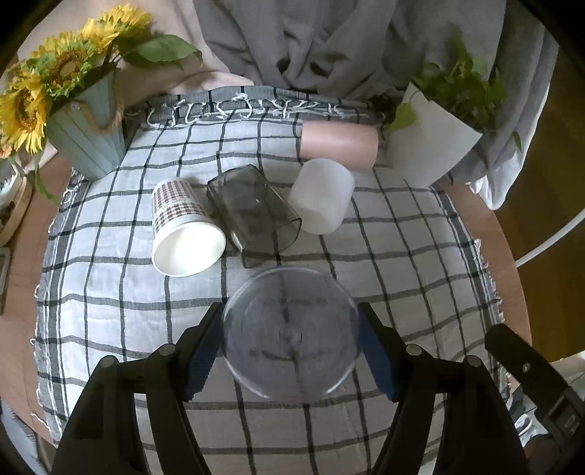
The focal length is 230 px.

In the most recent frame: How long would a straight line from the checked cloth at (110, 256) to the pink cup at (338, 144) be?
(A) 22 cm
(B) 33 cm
B

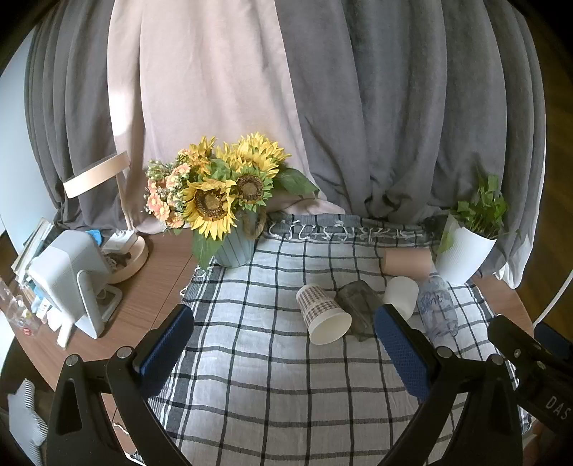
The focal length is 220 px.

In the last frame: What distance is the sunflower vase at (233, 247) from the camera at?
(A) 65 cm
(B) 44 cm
B

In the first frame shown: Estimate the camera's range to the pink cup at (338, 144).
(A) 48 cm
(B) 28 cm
B

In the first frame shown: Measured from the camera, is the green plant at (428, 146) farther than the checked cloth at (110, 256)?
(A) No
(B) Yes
B

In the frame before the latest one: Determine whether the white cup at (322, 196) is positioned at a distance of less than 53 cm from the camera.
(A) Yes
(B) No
A

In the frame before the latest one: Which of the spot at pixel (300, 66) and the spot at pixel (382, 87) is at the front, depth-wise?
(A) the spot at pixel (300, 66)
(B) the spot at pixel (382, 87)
A

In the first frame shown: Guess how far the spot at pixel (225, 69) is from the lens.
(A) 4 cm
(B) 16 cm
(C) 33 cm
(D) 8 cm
C

